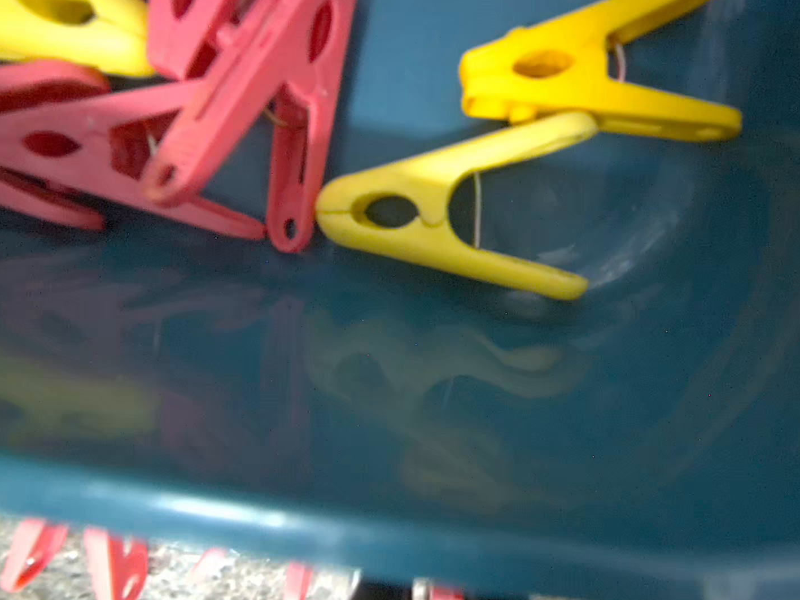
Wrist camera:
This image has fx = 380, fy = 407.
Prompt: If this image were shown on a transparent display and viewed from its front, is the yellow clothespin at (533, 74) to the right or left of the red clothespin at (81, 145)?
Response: right

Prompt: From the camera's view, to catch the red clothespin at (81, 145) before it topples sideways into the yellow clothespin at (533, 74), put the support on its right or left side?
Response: right

